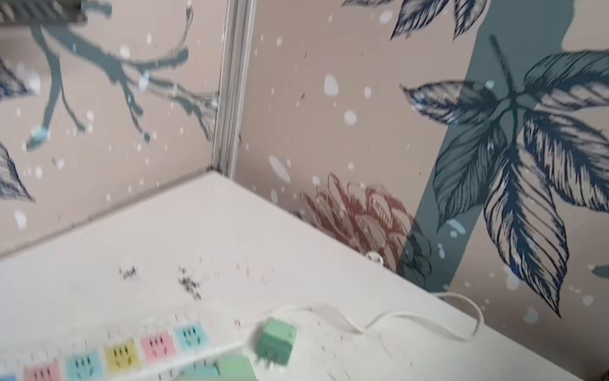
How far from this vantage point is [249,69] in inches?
34.02

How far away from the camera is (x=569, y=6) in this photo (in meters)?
0.569

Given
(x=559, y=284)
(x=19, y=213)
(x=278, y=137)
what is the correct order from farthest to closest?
(x=278, y=137)
(x=559, y=284)
(x=19, y=213)

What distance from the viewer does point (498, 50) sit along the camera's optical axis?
620 millimetres

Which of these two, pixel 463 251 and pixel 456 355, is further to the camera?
pixel 463 251

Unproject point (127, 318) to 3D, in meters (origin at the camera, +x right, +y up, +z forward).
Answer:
(-0.234, -0.159, 0.523)

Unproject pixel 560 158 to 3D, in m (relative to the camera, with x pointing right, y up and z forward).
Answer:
(0.314, 0.037, 0.626)

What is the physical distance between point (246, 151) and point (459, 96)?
440 millimetres

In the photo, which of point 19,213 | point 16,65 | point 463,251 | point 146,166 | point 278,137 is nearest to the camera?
point 16,65

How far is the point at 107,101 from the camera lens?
66.7cm

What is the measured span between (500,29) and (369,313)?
390 millimetres

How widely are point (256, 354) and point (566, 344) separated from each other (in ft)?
1.524

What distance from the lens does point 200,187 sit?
2.779ft

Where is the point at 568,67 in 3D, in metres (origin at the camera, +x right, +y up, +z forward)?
(0.303, 0.136, 0.590)

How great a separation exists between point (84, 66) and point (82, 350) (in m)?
0.403

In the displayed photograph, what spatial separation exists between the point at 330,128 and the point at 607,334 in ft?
1.564

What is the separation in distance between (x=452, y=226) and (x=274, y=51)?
1.385 feet

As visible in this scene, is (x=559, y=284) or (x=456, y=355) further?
(x=559, y=284)

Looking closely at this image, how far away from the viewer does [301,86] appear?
80.5 cm

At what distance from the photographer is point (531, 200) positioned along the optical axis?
2.174 ft

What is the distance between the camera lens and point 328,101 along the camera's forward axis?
781 mm

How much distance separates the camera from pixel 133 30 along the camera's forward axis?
664mm

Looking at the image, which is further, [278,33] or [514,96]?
[278,33]
